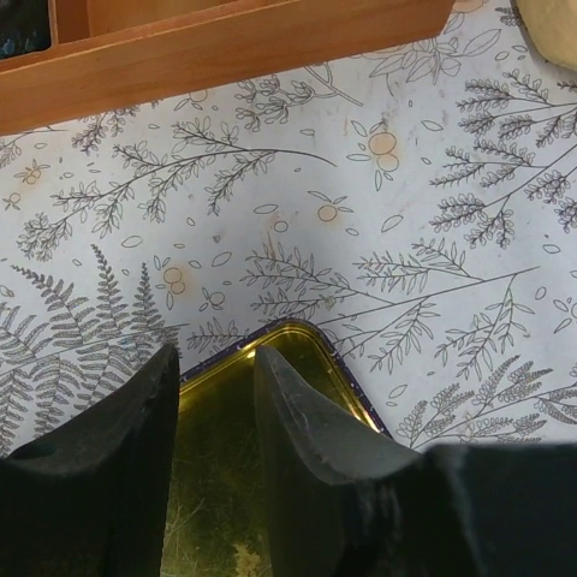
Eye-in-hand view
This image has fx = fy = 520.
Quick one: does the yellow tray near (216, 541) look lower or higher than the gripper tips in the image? lower
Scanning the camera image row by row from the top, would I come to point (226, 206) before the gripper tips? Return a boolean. true
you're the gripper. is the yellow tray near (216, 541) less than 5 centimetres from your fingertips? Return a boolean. false
